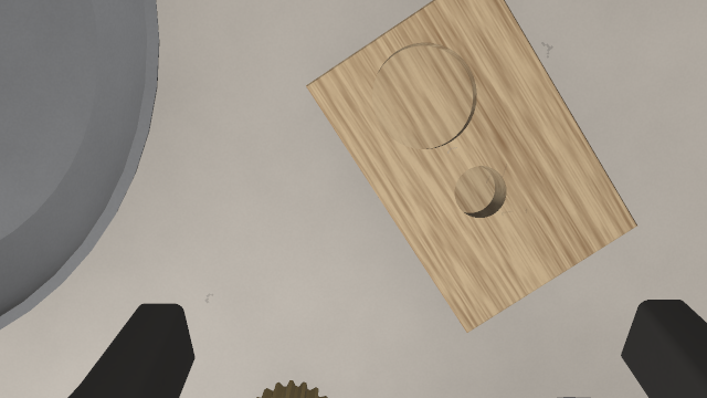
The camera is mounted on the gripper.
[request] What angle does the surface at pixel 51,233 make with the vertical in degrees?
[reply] 61 degrees.
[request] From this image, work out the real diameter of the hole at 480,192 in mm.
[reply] 15 millimetres.
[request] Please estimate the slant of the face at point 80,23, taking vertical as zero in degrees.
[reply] 90 degrees.
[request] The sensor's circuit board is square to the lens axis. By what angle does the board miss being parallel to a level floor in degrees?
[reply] 6 degrees.
